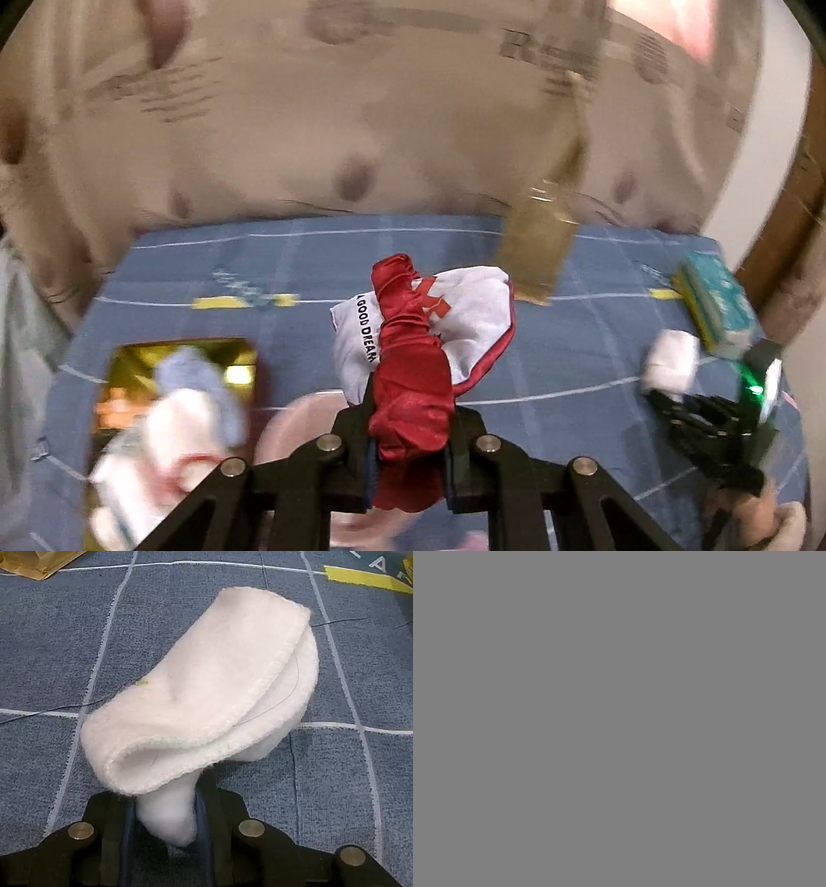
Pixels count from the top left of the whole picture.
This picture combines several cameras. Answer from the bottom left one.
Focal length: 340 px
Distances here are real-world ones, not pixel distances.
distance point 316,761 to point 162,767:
7 cm
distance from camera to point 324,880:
7 cm
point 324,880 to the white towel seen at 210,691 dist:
6 cm
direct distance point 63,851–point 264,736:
6 cm
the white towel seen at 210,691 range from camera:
10 cm
